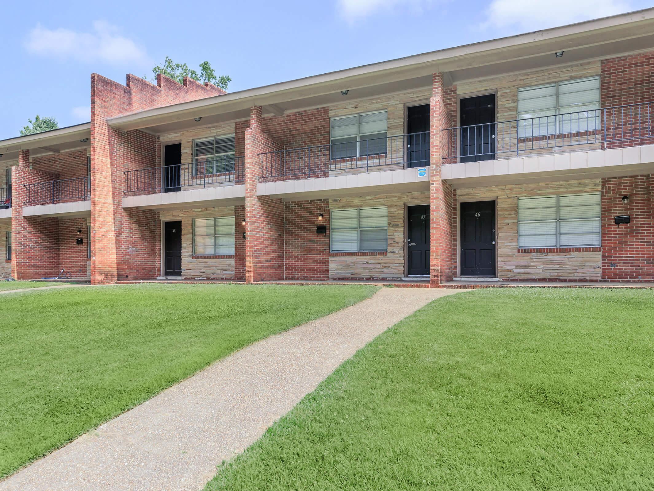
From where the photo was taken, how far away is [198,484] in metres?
2.25

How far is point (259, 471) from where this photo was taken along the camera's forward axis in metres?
2.28

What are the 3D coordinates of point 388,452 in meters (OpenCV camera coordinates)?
(0.35, 1.20, 2.36)

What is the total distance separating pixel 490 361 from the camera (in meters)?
3.65

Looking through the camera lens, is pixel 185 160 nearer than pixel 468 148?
No

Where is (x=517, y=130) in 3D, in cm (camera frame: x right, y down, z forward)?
(486, -292, 1039)

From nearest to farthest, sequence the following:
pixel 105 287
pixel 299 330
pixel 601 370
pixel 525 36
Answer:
pixel 601 370 → pixel 299 330 → pixel 525 36 → pixel 105 287

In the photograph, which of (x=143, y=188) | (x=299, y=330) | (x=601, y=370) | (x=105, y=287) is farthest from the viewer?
(x=143, y=188)

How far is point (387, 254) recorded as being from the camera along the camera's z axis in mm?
12061

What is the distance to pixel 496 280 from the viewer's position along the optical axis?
423 inches

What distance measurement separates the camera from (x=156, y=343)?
187 inches

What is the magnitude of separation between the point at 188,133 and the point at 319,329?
11888 millimetres

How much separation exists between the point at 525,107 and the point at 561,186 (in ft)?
7.30

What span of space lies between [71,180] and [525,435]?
17.9 metres

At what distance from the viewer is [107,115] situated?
13.7 metres

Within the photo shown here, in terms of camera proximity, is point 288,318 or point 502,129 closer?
point 288,318

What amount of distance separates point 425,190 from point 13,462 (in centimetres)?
1047

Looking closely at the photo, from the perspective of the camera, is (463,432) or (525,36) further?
(525,36)

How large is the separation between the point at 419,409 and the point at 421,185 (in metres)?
8.58

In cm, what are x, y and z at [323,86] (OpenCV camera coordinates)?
(-11, -435, 1106)

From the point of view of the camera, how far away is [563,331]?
14.8ft

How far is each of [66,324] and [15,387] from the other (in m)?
2.37

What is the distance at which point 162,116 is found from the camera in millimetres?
13131
